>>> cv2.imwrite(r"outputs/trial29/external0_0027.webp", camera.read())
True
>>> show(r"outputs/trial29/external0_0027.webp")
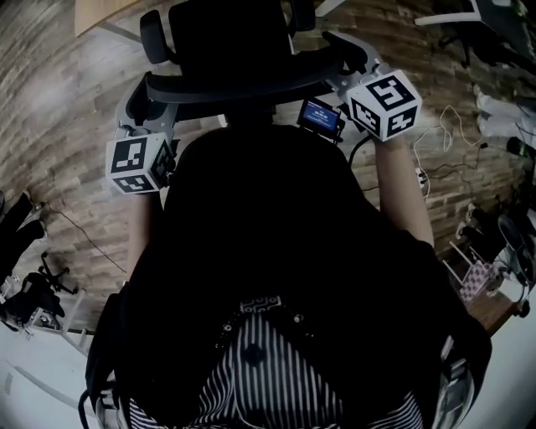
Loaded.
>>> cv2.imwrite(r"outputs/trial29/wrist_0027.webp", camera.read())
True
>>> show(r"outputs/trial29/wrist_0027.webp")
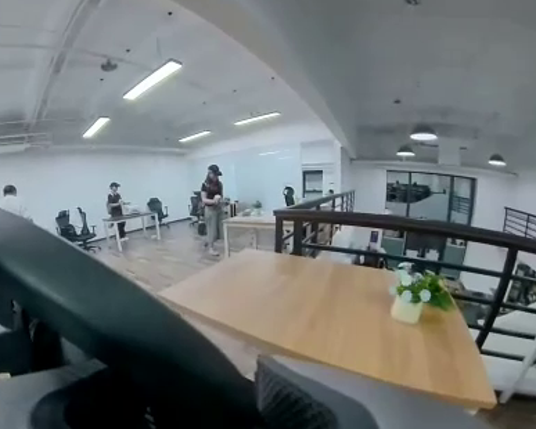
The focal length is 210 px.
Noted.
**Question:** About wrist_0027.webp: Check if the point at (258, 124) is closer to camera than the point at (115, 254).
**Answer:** no

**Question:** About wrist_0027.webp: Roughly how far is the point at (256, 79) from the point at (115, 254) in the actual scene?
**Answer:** approx 461 cm

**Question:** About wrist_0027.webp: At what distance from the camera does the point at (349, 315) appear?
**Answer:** Roughly 79 cm.

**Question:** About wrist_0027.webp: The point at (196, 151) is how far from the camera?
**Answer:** 589 cm, roughly.

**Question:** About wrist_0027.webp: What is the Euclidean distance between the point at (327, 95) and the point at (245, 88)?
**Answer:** The distance is about 255 cm.

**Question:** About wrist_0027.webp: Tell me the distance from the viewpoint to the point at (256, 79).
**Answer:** About 411 cm.

